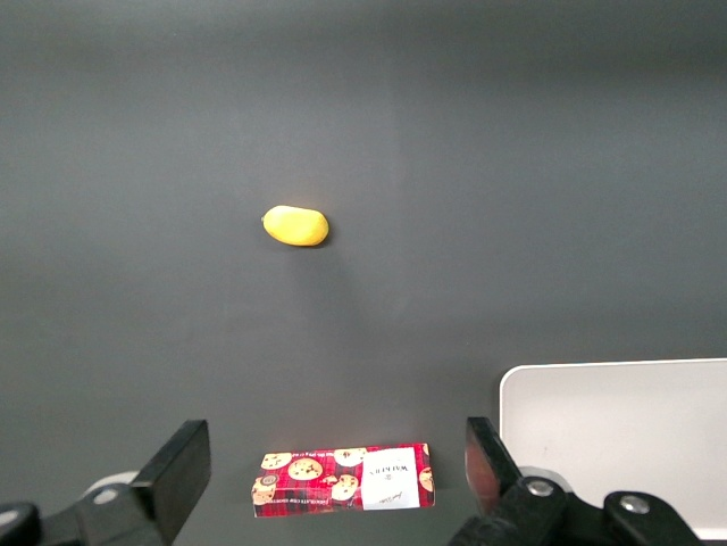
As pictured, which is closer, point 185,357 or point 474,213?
point 474,213

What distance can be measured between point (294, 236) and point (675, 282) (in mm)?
518

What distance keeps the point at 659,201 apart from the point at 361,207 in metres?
0.397

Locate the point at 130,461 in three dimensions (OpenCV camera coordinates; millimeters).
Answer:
(-356, 273, 657)

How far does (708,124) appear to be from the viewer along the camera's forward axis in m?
0.567

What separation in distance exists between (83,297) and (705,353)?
0.879 metres

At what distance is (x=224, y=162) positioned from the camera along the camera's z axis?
591 mm

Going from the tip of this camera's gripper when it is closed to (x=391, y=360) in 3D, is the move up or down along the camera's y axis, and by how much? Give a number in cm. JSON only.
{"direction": "down", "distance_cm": 6.2}

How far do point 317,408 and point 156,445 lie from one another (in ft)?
0.820

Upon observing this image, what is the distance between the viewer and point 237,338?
62.5 cm

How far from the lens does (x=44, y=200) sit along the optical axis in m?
0.605

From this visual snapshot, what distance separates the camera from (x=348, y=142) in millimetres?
583

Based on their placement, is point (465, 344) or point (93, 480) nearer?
point (465, 344)

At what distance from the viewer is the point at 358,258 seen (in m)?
0.604

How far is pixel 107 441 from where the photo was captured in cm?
65.3

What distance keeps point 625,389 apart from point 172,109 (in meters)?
0.734

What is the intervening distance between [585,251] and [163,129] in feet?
1.945

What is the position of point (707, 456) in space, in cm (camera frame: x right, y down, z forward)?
(49.0, 25.6, 63.2)

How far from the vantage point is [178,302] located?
2.033 ft

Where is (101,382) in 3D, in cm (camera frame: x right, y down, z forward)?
(-38.8, 15.2, 64.0)

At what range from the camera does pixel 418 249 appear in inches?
23.64

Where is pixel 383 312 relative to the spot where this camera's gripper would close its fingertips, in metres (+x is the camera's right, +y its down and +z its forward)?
(0.035, -0.006, 0.451)

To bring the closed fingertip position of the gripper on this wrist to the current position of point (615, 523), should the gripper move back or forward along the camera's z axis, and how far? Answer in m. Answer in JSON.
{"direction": "back", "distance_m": 0.072}

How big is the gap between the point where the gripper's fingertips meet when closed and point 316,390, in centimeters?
48.5

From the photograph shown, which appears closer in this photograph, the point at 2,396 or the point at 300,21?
the point at 300,21
